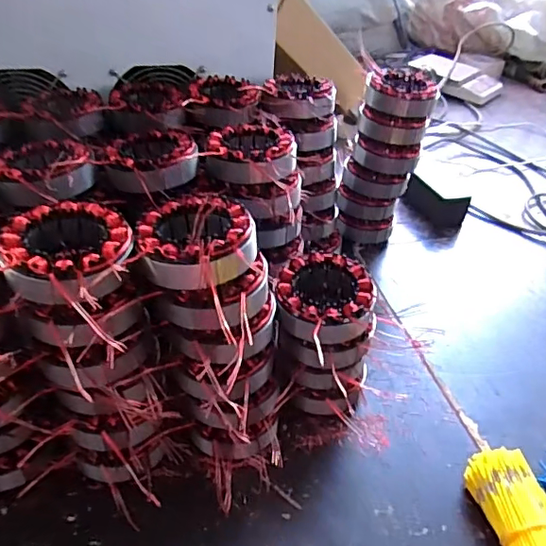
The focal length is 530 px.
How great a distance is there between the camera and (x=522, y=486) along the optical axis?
429mm

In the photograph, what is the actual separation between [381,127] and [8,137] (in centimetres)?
43.3

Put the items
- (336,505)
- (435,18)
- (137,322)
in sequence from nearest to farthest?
(137,322), (336,505), (435,18)

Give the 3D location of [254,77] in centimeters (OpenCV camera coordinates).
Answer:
(-2.3, -24.5, 66.1)

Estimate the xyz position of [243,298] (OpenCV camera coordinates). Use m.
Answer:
(-0.021, 0.018, 0.380)

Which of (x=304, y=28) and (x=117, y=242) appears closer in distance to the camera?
(x=117, y=242)

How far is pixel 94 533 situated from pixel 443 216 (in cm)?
63.9

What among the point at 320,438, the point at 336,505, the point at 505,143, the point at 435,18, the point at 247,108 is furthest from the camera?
the point at 435,18

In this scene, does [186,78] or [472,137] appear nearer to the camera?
[186,78]

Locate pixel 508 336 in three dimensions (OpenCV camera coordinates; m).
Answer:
(0.286, 0.077, 0.640)

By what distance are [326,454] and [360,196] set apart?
36.5 centimetres

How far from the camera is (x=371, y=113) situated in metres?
0.664

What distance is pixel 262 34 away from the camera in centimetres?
63.8

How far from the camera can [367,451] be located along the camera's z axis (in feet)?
1.634

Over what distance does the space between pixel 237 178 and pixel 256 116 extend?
134 millimetres

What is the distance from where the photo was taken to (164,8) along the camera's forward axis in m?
0.613

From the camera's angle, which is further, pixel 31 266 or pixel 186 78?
pixel 186 78

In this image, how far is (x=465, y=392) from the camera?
56.1 cm

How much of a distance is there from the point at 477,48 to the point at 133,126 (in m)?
1.275

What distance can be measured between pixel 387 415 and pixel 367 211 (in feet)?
1.005

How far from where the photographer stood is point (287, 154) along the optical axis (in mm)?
500

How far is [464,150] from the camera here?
3.476 feet

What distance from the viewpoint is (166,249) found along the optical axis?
35.9 centimetres
